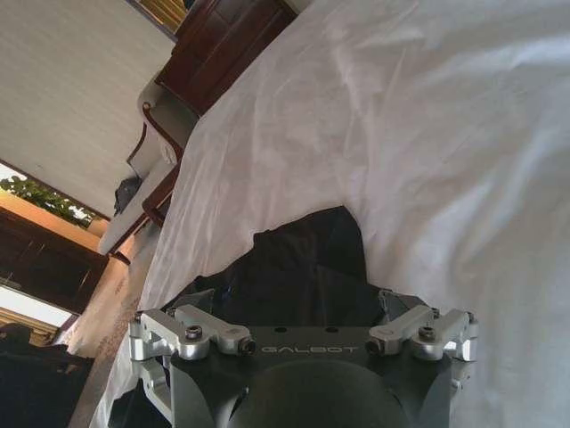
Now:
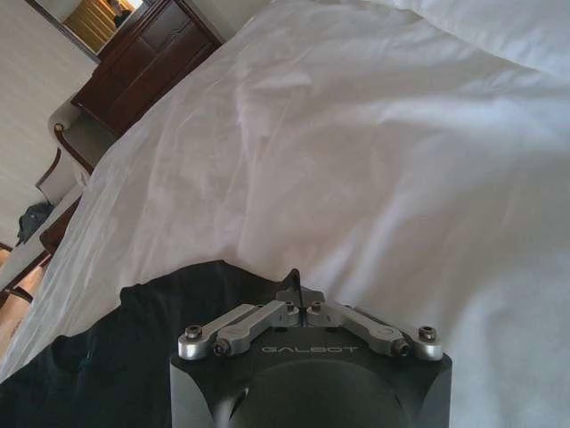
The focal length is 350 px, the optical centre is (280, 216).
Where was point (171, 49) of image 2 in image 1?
[243, 20]
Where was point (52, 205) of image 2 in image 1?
[141, 179]
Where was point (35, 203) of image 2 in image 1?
[126, 177]
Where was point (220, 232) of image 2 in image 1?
[343, 182]
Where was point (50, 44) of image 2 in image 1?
[134, 27]
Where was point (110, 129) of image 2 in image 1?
[190, 105]
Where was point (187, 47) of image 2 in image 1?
[259, 17]
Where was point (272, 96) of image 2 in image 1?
[381, 54]
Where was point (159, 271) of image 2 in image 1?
[285, 219]
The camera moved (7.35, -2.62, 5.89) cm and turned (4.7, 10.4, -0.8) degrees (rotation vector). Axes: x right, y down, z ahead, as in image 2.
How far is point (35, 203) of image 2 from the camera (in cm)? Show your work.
Same point in image 1: (126, 177)
Lens distortion: small
Corrected for the turn = (126, 177) rotated by (-4.7, -10.4, 0.8) degrees = (44, 201)
Parallax in x = 44 - 35 = 9 px, too small to triangulate
Depth by eye ≈ 355.2 cm
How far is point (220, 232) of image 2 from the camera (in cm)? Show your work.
Same point in image 1: (343, 182)
Lens distortion: small
Corrected for the turn = (343, 182) rotated by (-4.7, -10.4, 0.8) degrees = (279, 212)
Parallax in x = 279 - 220 = 59 px
Pixels from centre = 279 - 280 = -1 px
Depth = (focal length * move right - pixels from centre * move ahead) / parallax = (350 * 7.35 - (-1) * 5.89) / 59 = (2572.5 - (-5.89)) / 59 = 2578.39 / 59 = 43.7 cm
